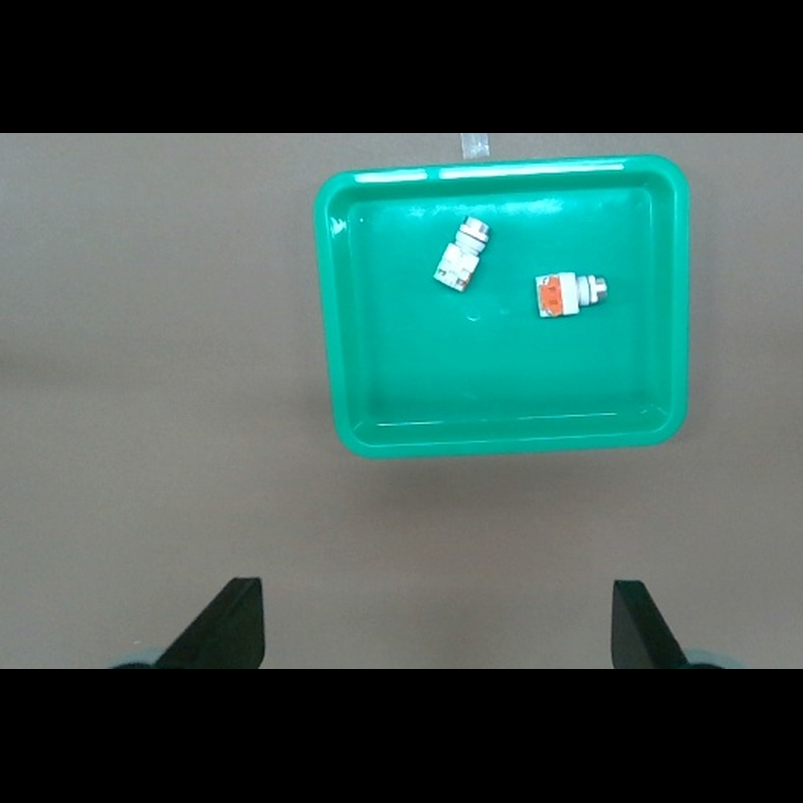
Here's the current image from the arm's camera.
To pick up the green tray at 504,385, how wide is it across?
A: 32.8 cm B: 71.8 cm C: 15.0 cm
A
